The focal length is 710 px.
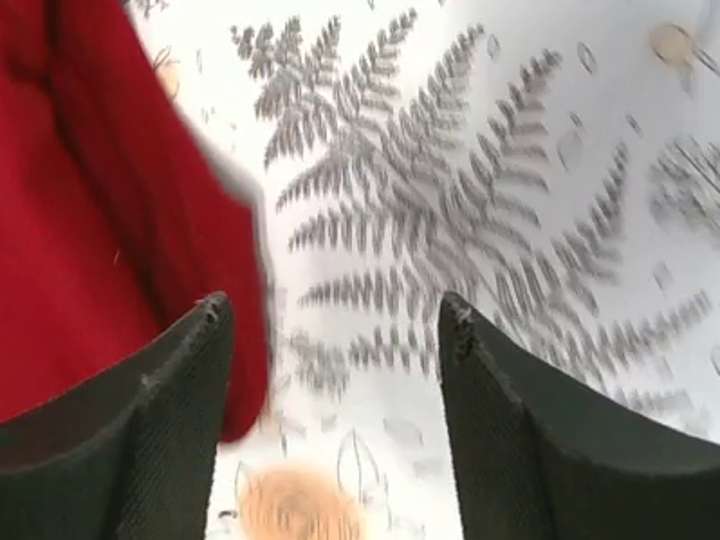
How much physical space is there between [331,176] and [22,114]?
8.5 cm

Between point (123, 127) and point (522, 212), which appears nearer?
point (522, 212)

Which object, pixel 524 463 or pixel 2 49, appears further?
pixel 2 49

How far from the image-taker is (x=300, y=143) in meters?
0.201

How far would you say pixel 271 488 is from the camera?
0.246 m

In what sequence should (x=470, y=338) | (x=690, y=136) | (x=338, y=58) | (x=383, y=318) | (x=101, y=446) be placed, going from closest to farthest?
(x=101, y=446) < (x=470, y=338) < (x=690, y=136) < (x=338, y=58) < (x=383, y=318)

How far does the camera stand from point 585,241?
18.5 centimetres

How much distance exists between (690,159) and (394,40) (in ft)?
0.259

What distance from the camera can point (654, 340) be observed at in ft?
0.617

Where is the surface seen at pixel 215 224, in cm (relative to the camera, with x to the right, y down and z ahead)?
(-4.3, -1.4, 21.1)

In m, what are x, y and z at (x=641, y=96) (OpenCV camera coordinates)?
(0.068, -0.042, 0.169)

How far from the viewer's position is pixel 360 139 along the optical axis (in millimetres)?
195

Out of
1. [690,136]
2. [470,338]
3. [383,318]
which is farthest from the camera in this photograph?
[383,318]

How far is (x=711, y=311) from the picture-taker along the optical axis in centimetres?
18.1

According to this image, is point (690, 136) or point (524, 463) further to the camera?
point (690, 136)

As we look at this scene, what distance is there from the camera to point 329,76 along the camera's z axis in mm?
192

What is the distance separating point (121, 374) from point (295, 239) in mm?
116

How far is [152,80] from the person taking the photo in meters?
0.206

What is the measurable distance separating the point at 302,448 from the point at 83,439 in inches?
6.55

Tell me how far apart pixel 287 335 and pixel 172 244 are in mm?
45

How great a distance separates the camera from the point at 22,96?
182 mm

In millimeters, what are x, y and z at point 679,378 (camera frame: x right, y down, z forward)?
(83, 28, 189)

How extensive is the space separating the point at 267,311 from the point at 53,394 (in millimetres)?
84
